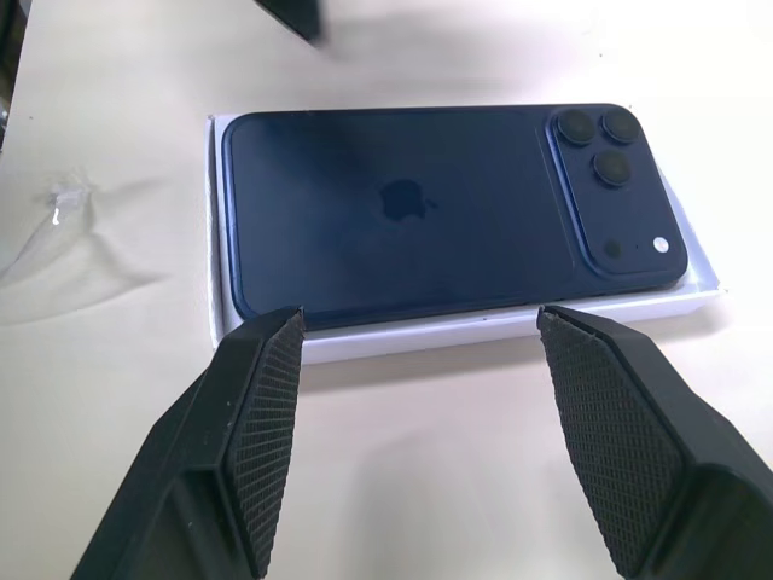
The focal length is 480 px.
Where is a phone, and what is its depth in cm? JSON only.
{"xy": [411, 212], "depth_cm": 15.5}
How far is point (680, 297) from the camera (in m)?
0.16
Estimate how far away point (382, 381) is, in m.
0.15
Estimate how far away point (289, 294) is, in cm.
13.9
